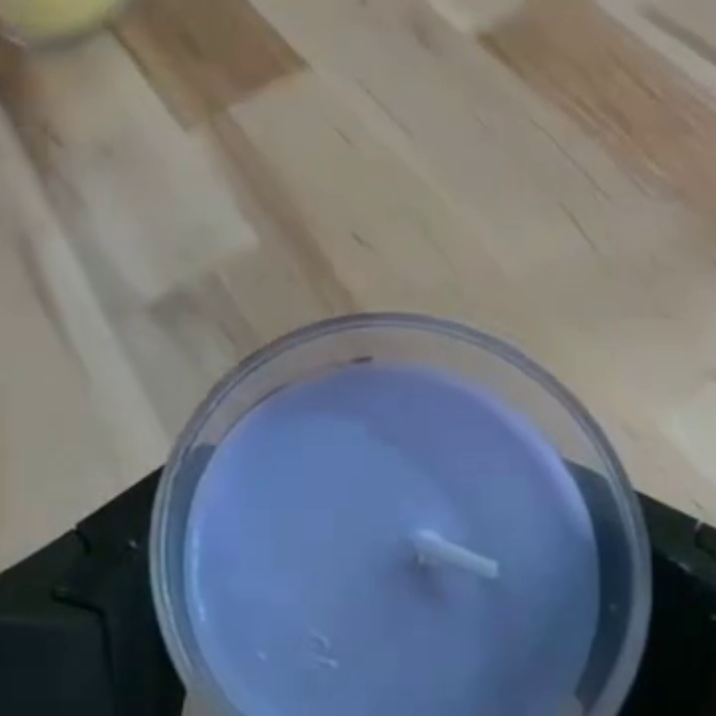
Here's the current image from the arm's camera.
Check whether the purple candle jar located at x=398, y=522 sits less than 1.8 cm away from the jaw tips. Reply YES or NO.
NO
